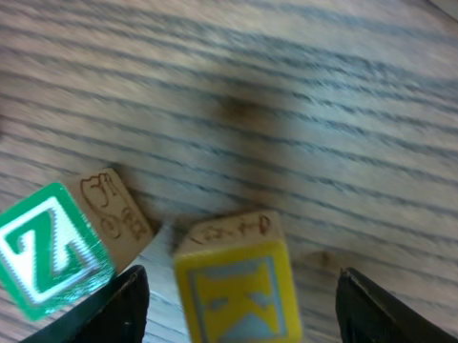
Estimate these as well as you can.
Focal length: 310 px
1. Scanning the image left to right, which of the yellow-faced block seen at (234, 272) or the teal-sided cube seen at (38, 242) would the arm reach last?
the yellow-faced block
2. If every pixel's x is replaced by the image width minus x, which side of the yellow-faced block seen at (234, 272) does the teal-sided cube seen at (38, 242) land on, left or right?
right
